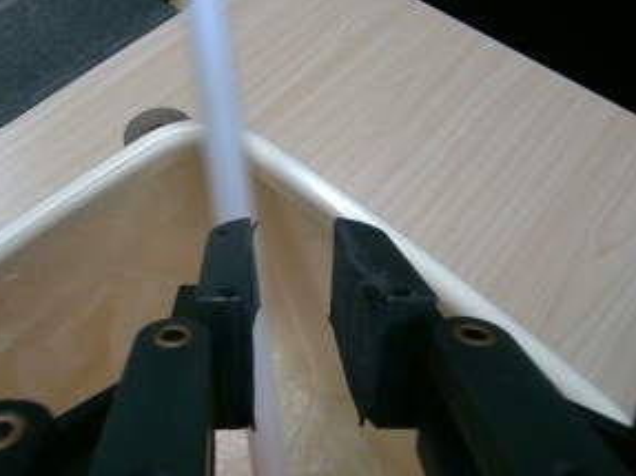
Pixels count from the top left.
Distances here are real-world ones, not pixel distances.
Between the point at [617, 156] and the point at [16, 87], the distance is 1.267m.
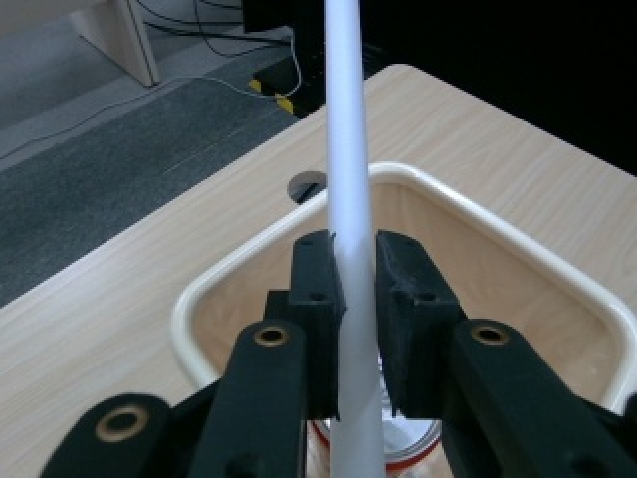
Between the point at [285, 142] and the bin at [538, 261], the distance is 0.321m.
